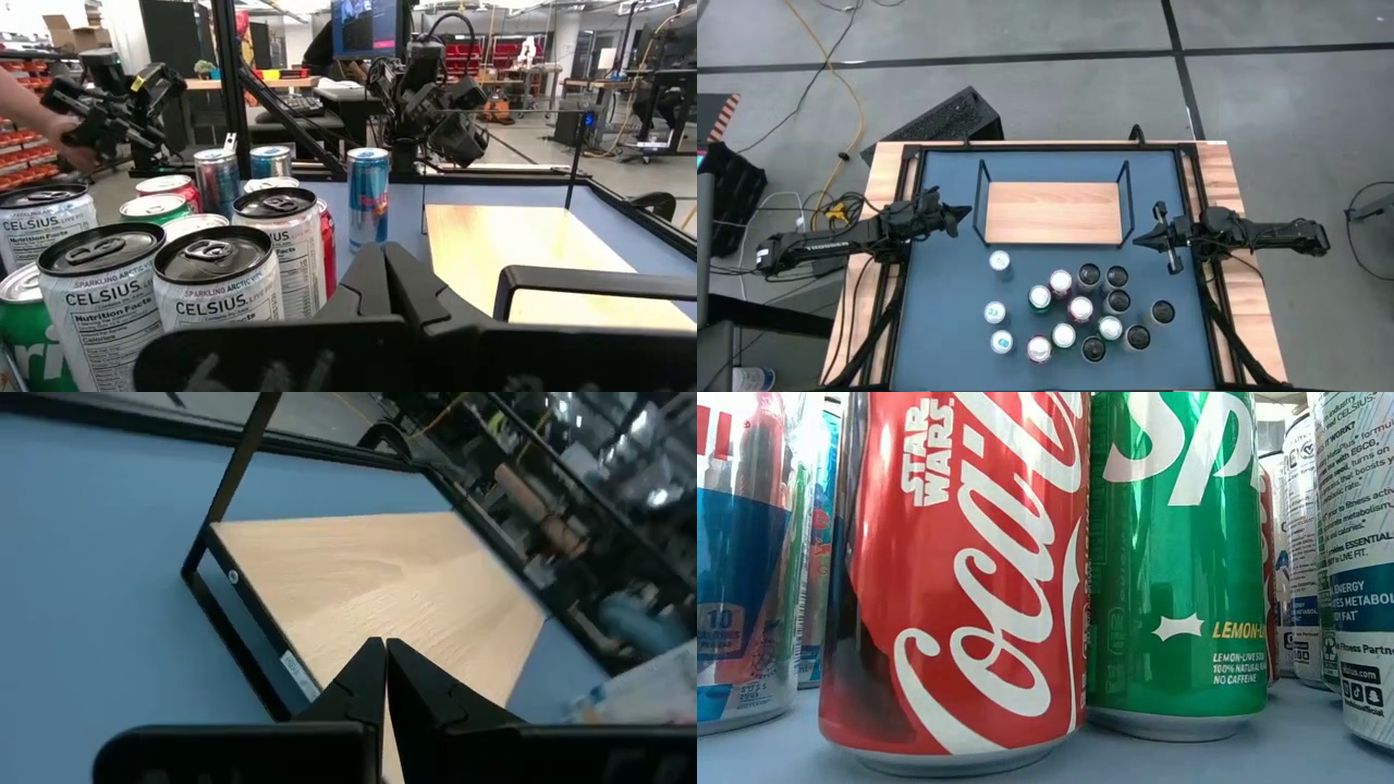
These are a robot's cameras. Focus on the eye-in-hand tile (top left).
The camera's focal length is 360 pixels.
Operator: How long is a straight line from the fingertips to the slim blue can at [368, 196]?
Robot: 342 millimetres
